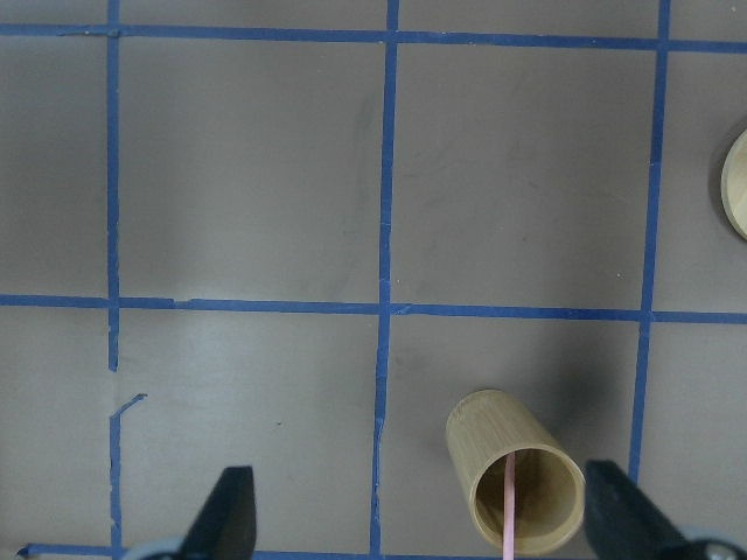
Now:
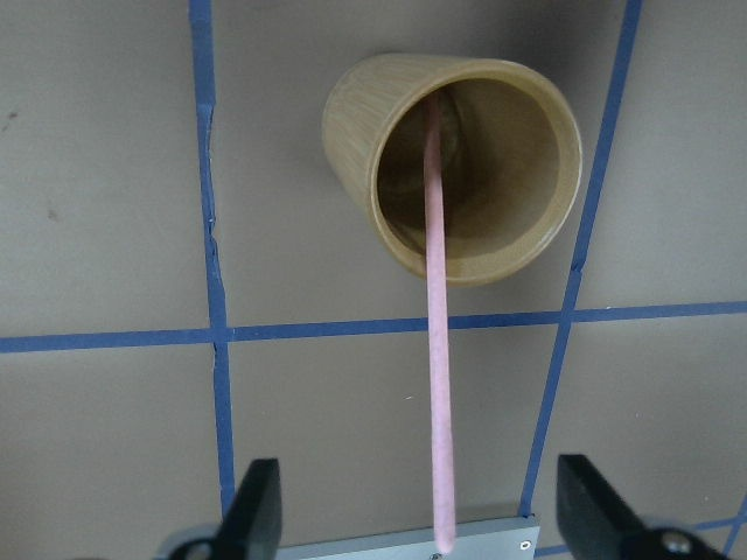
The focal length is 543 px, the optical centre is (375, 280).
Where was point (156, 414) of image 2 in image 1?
out of view
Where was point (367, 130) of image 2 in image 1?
[470, 468]
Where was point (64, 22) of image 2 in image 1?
[313, 379]
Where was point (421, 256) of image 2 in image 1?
[500, 537]
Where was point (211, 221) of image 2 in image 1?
[377, 484]
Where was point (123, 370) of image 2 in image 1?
out of view
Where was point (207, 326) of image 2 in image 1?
[367, 552]
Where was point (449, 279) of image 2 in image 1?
[517, 552]
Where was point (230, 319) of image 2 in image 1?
[382, 548]
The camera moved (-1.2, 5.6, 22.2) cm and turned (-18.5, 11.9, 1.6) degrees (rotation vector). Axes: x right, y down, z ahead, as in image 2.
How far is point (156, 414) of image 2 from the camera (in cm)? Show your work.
In image 1: out of view, so can't triangulate
Depth by eye ≈ 34.8 cm
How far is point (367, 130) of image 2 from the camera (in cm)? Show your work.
In image 1: (470, 468)
Lens distortion: small
Without the rotation = (470, 468) rotated by (18.5, -11.9, -1.6) degrees = (356, 283)
Shift in y = 283 - 130 = 153 px
Pixels from centre = 283 - 280 = 3 px
Depth = (focal length × move down - pixels from centre × move ahead) / shift = (543 × 5.6 - 3 × 22.2) / 153 = (3040.8 - 66.6) / 153 = 2974.2 / 153 = 19.4 cm
